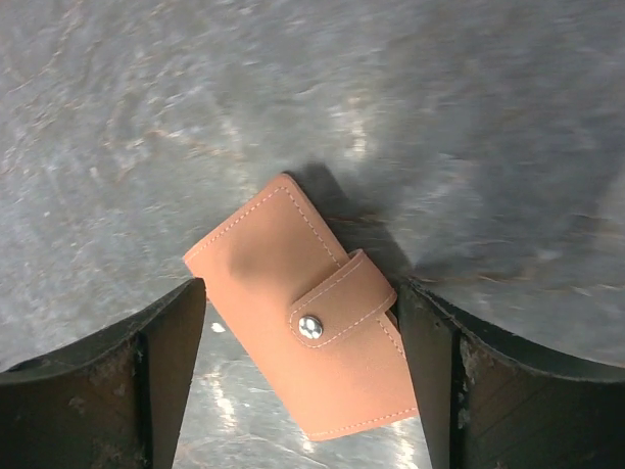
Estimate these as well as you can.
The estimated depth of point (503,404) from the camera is 3 in.
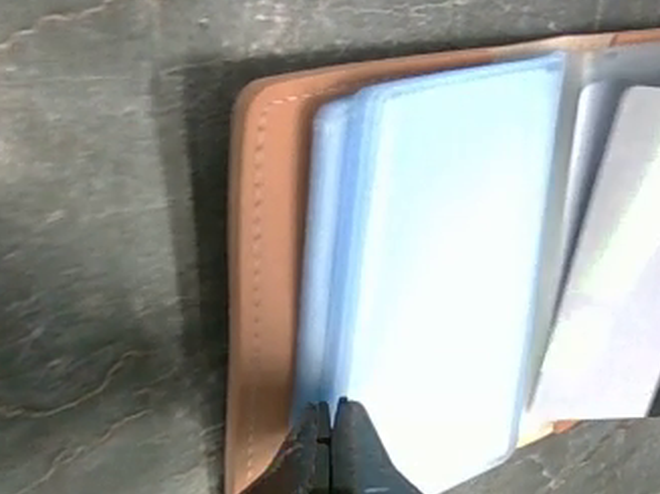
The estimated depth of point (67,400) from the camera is 5 in.
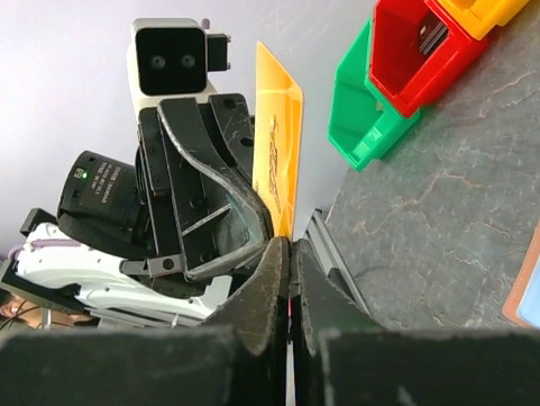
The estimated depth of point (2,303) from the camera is 32 in.
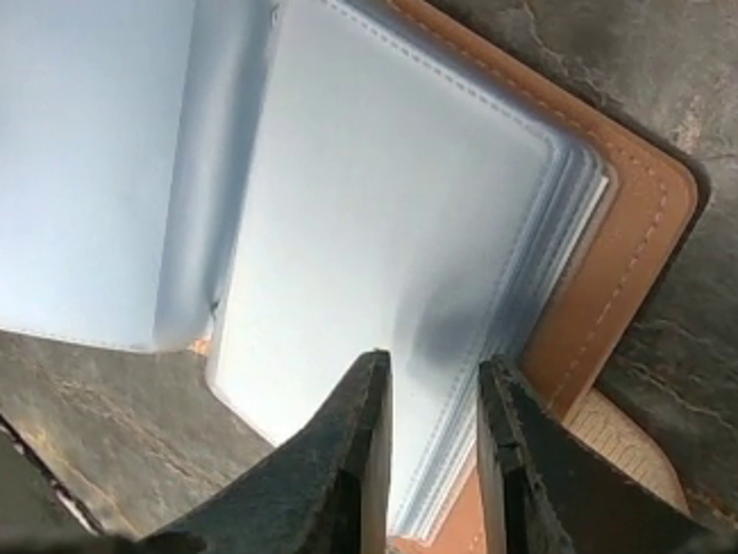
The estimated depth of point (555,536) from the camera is 3 in.
